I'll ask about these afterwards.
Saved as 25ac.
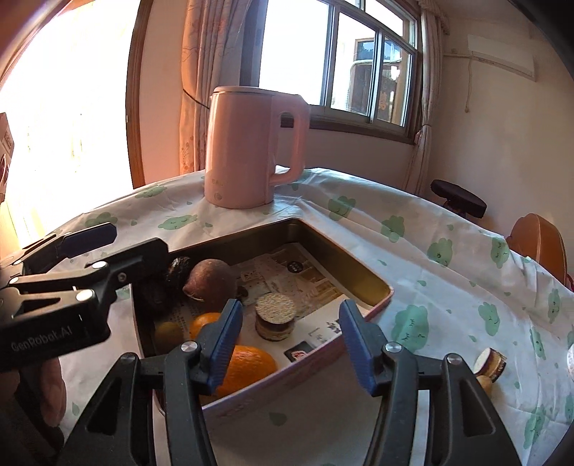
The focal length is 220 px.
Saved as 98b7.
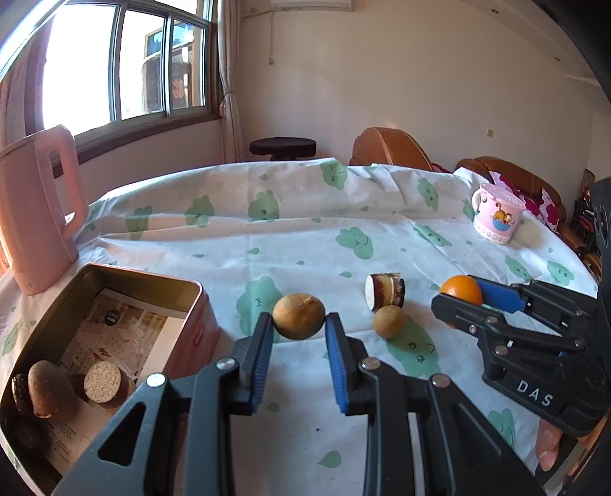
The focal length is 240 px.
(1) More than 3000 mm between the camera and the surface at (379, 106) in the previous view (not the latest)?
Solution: No
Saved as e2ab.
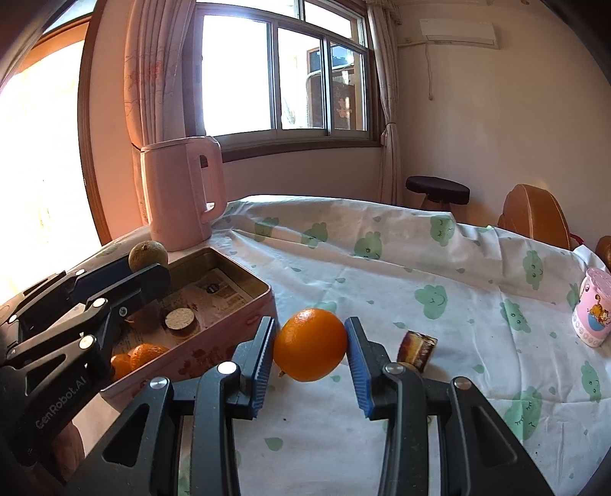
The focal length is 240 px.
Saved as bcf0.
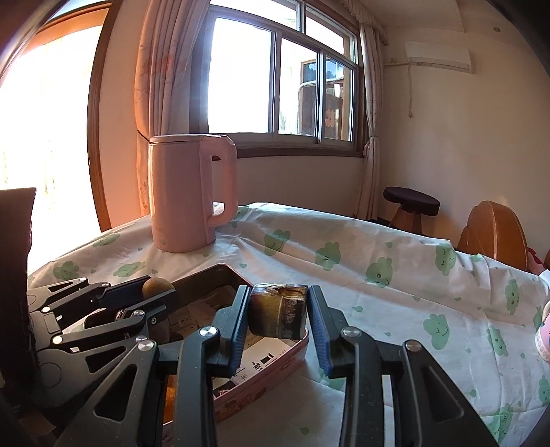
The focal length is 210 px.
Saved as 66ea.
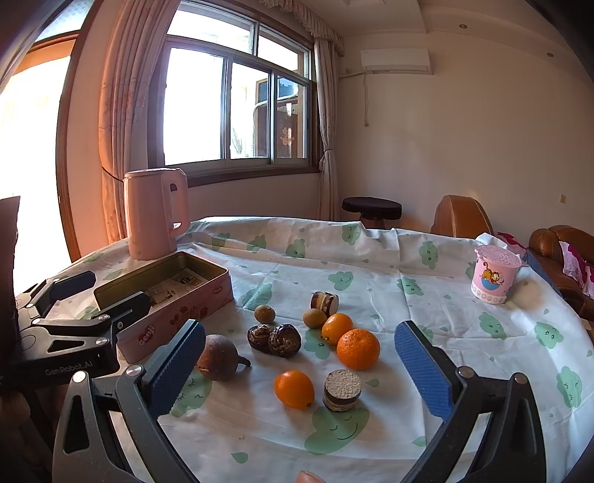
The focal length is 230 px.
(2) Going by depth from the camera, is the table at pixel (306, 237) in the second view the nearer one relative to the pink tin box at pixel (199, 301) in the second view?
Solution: No
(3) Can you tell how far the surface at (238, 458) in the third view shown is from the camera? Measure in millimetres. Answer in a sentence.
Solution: From where the picture was taken, the surface at (238, 458) in the third view shown is about 118 mm away.
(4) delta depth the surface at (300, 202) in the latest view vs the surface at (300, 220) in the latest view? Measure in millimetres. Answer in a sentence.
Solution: Along the viewing axis, the surface at (300, 202) in the latest view lies beyond the surface at (300, 220) in the latest view by 1687 mm.
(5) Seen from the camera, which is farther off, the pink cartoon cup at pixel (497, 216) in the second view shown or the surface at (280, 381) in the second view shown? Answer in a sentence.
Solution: Looking at the pink cartoon cup at pixel (497, 216) in the second view shown and the surface at (280, 381) in the second view shown, the one further back is the pink cartoon cup at pixel (497, 216) in the second view shown.
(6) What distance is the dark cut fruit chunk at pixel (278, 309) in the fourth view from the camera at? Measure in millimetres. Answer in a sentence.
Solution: By my estimate, the dark cut fruit chunk at pixel (278, 309) in the fourth view is 103 mm from the camera.
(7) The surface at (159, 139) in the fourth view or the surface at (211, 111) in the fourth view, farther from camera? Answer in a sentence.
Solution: Of the pair the surface at (159, 139) in the fourth view and the surface at (211, 111) in the fourth view, the one farther out is the surface at (211, 111) in the fourth view.
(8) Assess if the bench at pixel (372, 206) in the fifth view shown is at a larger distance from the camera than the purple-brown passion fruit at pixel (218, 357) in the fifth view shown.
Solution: Yes
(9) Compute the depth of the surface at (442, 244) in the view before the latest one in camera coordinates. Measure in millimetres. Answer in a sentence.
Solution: Measured from the camera, the surface at (442, 244) in the view before the latest one is 286 mm away.
